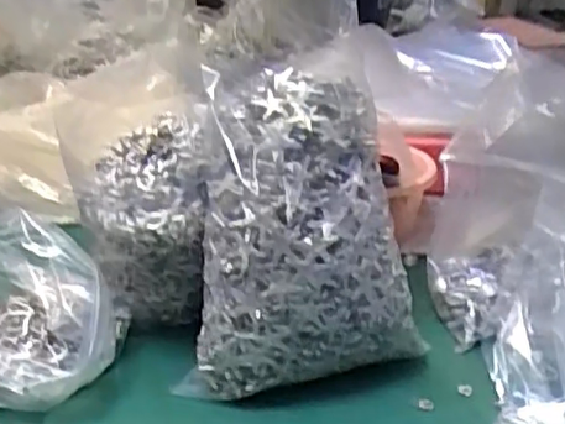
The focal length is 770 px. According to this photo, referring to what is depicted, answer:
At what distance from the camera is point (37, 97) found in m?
1.141

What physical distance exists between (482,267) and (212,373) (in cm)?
25.8

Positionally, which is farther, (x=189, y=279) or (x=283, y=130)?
(x=189, y=279)

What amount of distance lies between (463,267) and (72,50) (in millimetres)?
851

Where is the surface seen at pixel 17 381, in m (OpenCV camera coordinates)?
(-0.182, 0.117, 0.526)

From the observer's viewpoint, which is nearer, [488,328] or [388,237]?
[388,237]

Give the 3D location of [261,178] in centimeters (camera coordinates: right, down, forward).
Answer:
(-1.4, -2.2, 52.1)

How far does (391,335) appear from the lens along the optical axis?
572 mm

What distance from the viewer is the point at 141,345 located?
0.624 meters

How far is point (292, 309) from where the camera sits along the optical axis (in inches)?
20.63

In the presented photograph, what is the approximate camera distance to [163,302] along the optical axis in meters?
0.624

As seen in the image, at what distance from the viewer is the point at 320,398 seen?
589 mm

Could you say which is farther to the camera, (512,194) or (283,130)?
(512,194)

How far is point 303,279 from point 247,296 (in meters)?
0.040

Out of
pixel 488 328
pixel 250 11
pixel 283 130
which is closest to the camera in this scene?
pixel 283 130

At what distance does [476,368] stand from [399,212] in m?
0.180

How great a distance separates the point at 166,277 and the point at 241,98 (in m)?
0.150

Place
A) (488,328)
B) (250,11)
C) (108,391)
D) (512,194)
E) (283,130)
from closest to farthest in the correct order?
1. (283,130)
2. (108,391)
3. (488,328)
4. (512,194)
5. (250,11)

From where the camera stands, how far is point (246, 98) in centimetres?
55.3

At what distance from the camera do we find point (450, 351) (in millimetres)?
643

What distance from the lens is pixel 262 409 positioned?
1.875ft

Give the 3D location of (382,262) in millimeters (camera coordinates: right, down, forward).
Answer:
(70, 35, 543)

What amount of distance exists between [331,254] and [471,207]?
311mm
